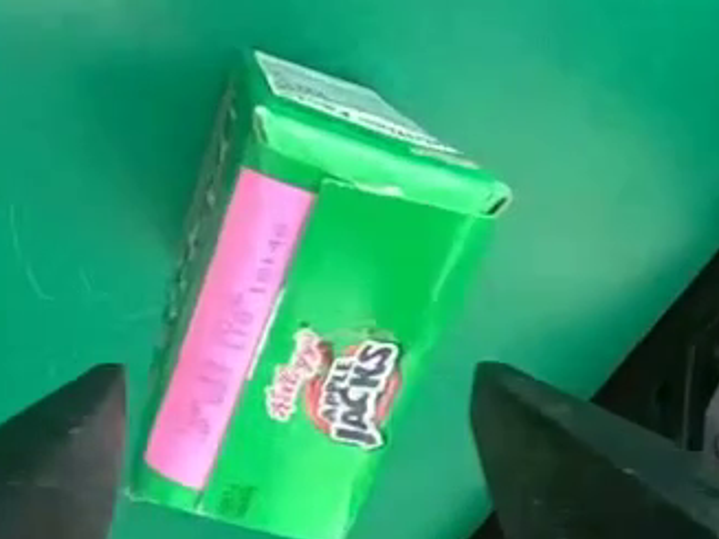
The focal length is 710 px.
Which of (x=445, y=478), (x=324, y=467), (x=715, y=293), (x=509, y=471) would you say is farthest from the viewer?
(x=445, y=478)

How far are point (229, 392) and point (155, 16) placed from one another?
0.14m

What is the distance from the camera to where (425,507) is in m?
0.28

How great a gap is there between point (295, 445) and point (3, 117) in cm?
15.1

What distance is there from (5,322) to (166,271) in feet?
0.19

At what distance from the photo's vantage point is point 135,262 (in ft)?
0.74

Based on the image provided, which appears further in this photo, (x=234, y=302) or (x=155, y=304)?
(x=155, y=304)

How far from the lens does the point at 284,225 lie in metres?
0.10

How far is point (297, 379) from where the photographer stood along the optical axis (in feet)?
0.37

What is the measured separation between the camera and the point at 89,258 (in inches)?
8.82

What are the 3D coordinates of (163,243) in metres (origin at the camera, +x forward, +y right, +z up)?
(0.226, -0.064, 0.009)

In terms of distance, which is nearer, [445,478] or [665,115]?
[665,115]

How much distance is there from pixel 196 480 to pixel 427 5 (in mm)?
154

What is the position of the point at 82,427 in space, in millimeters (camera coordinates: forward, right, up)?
(79, -32, -18)

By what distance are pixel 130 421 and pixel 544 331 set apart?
147 mm

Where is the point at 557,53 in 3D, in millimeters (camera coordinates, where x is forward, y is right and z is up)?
(223, 57, 64)

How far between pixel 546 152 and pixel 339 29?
7.5cm

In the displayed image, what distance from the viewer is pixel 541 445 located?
9.0 centimetres

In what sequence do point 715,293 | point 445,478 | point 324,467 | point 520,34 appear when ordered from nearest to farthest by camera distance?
point 324,467, point 520,34, point 715,293, point 445,478

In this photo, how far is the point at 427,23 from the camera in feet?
0.70

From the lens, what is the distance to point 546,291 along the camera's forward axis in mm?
251

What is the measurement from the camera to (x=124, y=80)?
20.6 centimetres
